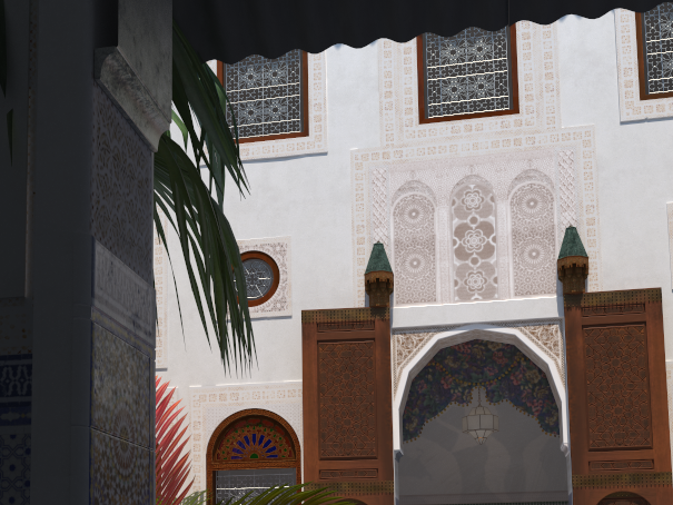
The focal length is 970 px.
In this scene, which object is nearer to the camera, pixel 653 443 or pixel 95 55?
pixel 95 55

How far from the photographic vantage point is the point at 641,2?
2529 millimetres

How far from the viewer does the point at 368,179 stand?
22.2 feet

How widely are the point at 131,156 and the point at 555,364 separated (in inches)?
192

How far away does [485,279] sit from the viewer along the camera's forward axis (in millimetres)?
6423

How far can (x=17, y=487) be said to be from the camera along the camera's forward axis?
1.66 m

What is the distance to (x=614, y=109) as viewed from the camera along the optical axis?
6655 mm

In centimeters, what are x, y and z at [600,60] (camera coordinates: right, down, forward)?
(168, -118, 677)

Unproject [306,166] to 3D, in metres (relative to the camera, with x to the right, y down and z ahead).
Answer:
(-0.21, -0.56, 6.87)

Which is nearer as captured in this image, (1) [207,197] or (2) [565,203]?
(1) [207,197]

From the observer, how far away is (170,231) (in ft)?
22.6

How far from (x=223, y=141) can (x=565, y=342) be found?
4245 millimetres

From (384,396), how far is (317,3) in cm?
395

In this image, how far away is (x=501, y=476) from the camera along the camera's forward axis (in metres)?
8.24

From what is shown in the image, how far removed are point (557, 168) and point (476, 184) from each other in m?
0.51

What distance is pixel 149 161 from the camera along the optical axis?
1798 millimetres

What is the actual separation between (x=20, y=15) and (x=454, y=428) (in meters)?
6.97

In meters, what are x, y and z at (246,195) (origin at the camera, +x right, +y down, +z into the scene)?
(-0.62, -0.38, 6.88)

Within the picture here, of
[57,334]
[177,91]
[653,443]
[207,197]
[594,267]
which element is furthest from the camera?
[594,267]

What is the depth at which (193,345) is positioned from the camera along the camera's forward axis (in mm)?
6595

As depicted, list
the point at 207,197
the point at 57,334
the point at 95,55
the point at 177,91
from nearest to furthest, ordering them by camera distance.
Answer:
the point at 57,334
the point at 95,55
the point at 207,197
the point at 177,91

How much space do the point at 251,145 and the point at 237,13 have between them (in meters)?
4.37

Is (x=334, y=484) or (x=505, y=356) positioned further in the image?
(x=505, y=356)
